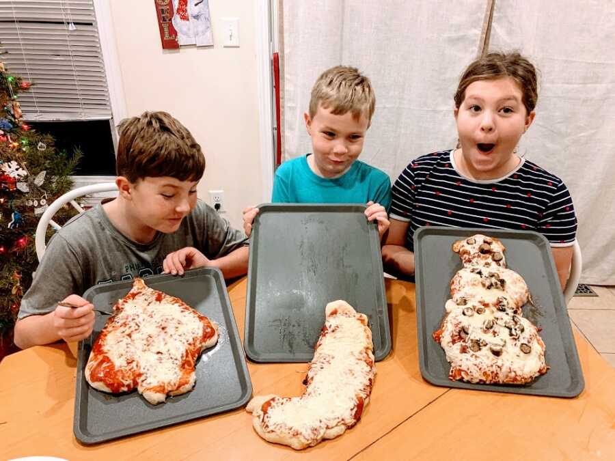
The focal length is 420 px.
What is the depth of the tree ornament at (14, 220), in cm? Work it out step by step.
Edge pixels: (14, 210), (14, 228)
Physical size ≈ 8.5 cm
Size in pixels = 228 - 210 = 18 px
Depth = focal length * physical size / size in pixels = 420 * 8.5 / 18 = 198.3 cm
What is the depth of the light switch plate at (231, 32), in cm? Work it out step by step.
Edge pixels: (230, 18), (231, 47)
Physical size ≈ 15.8 cm
Size in pixels = sqrt((231 - 230)^2 + (47 - 18)^2) = 29 px
Depth = focal length * physical size / size in pixels = 420 * 15.8 / 29 = 228.8 cm
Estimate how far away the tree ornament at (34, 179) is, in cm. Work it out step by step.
Edge pixels: (16, 187), (46, 173)
Physical size ≈ 15.9 cm
Size in pixels = sqrt((46 - 16)^2 + (187 - 173)^2) = 33 px
Depth = focal length * physical size / size in pixels = 420 * 15.9 / 33 = 202.4 cm
